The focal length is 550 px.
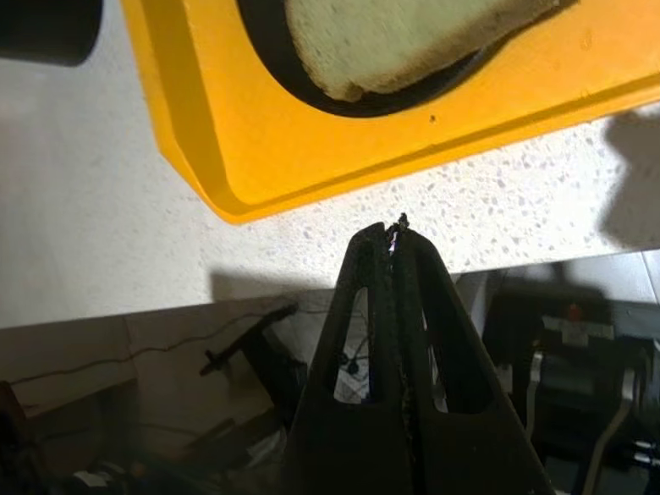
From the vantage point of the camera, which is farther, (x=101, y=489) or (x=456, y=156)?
(x=101, y=489)

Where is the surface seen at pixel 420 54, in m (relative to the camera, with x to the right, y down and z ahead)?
(0.042, -0.091, 0.259)

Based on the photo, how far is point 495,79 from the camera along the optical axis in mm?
271

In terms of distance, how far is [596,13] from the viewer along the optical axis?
23.9 centimetres

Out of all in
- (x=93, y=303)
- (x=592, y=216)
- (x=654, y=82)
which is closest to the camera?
(x=654, y=82)

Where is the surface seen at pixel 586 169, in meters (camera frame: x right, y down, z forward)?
(0.120, -0.036, 0.255)

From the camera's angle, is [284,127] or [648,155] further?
[284,127]

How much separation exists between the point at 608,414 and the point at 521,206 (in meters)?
0.696

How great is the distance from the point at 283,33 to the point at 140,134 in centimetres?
19.7

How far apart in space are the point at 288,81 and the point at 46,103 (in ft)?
1.168

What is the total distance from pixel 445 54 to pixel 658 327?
0.718 m

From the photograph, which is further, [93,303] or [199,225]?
[93,303]

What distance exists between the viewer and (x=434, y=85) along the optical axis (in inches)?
10.78

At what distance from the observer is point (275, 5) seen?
33.5 cm

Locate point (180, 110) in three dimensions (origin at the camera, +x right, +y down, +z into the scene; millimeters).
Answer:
(-111, -101, 405)

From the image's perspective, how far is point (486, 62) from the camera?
0.894 feet

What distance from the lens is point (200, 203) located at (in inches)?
17.42

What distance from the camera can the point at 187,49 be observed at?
1.346 feet

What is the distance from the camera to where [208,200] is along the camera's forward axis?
406 millimetres

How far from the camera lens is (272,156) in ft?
1.246

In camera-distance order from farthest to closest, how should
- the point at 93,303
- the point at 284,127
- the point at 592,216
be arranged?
the point at 93,303 > the point at 284,127 > the point at 592,216

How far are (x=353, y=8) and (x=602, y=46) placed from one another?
0.395ft

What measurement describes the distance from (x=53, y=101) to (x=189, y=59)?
228 mm
